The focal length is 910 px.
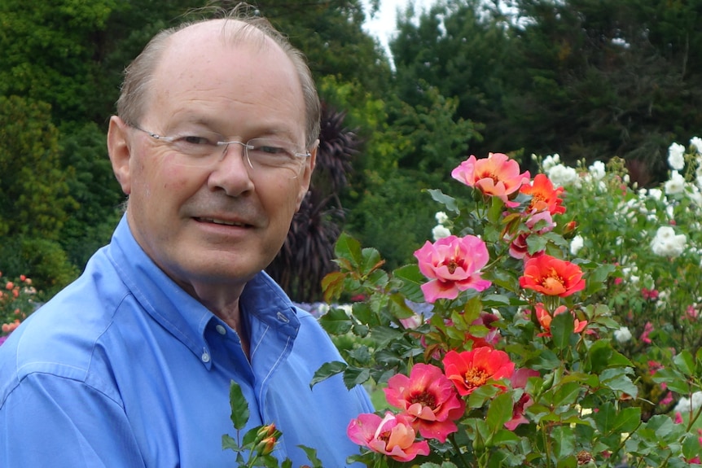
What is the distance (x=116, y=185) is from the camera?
64.6 ft

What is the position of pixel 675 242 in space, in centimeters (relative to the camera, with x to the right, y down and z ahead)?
(137, 3, 385)

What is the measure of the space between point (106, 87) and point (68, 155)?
2.74 meters

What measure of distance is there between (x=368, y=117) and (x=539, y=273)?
2286cm

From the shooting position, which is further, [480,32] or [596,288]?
[480,32]

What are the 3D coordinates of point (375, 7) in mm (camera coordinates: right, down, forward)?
(699, -6586, 26453)

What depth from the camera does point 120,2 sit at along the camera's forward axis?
2169cm

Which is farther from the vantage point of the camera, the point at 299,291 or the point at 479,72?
the point at 479,72

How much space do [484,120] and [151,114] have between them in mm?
29801

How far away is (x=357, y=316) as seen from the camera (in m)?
1.35

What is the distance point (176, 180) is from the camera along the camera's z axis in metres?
1.50

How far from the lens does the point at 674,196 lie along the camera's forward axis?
14.3 feet

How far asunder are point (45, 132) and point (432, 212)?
9.79m

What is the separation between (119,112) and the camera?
170 cm

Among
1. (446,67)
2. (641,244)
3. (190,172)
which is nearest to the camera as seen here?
(190,172)

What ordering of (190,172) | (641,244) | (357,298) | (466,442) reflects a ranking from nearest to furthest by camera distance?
(466,442)
(190,172)
(641,244)
(357,298)

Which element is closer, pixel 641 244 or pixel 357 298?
pixel 641 244

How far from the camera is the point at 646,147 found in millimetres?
26156

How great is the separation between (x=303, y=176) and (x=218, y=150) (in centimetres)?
27

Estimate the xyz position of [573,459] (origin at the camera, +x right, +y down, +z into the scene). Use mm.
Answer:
(296, 300, 1208)

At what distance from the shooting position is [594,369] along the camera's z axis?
1326mm

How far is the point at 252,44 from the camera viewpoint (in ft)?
5.08

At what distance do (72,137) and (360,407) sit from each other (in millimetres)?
18725
